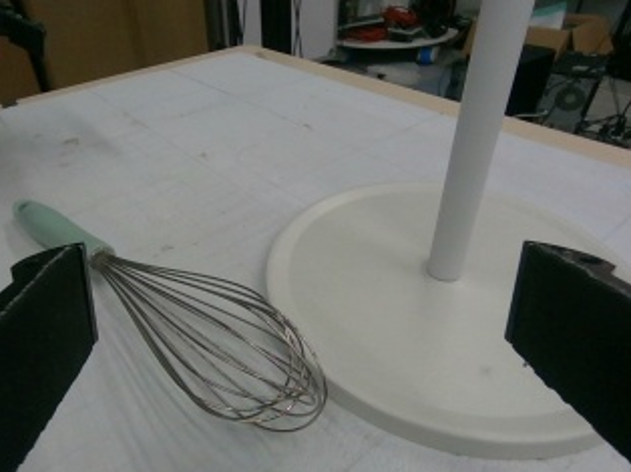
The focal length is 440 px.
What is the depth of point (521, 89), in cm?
159.0
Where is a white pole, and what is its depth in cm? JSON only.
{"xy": [493, 63], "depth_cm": 18.2}
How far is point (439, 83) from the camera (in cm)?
244.0
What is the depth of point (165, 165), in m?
0.409
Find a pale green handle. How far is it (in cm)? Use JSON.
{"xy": [45, 223], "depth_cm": 30.1}
